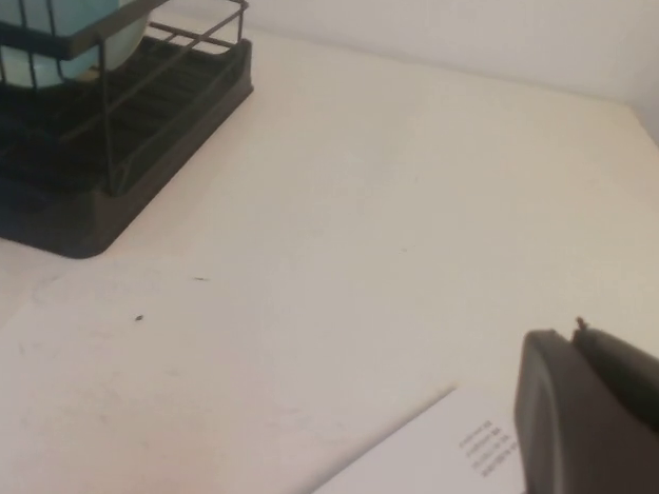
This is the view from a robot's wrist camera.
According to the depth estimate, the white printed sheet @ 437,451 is 31.1 centimetres from the camera.
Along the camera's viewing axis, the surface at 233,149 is 53.4 centimetres out.
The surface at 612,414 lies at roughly 8.3 centimetres from the camera.
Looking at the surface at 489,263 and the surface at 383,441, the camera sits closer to the surface at 383,441.
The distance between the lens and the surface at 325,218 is 47.1 centimetres.
